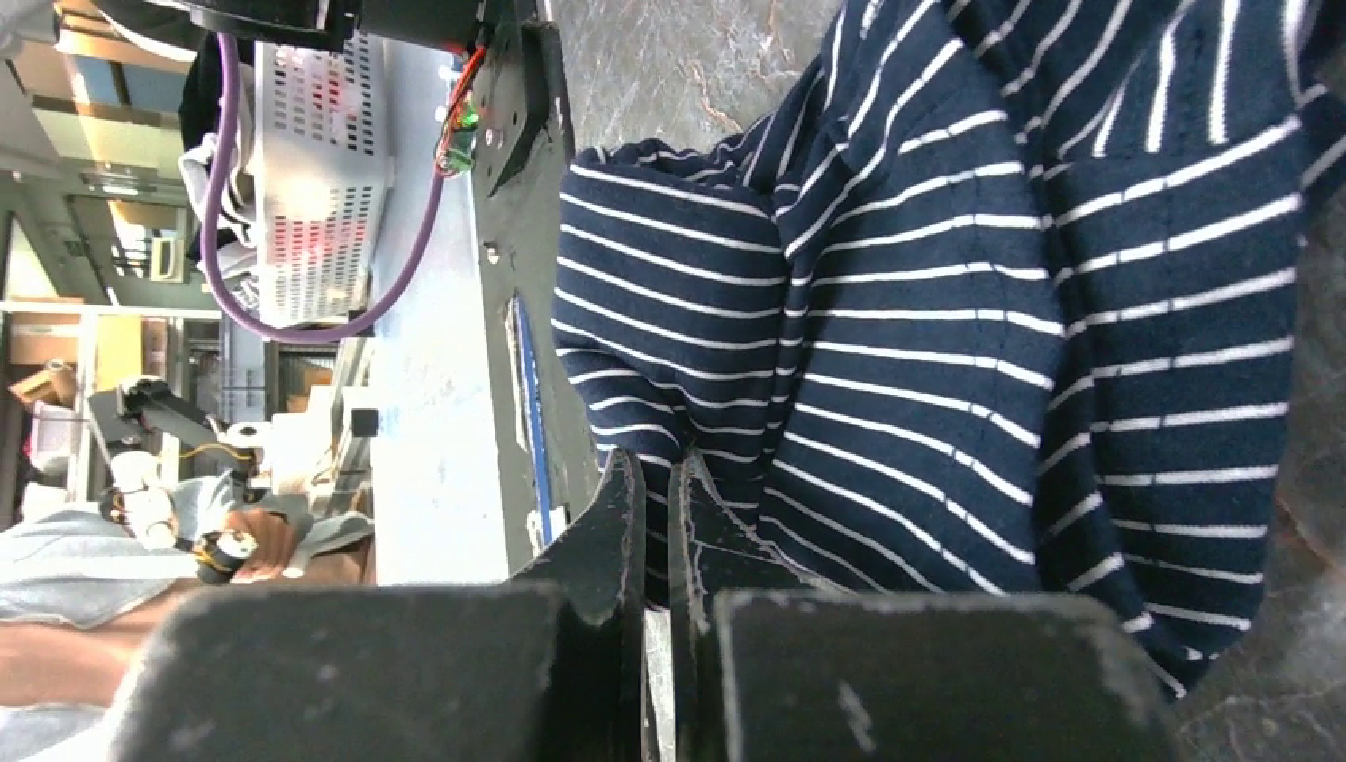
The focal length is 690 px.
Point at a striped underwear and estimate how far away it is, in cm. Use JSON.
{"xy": [953, 318], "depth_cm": 11.7}
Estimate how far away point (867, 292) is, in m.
0.131
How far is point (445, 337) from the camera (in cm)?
44.2
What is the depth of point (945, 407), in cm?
12.0
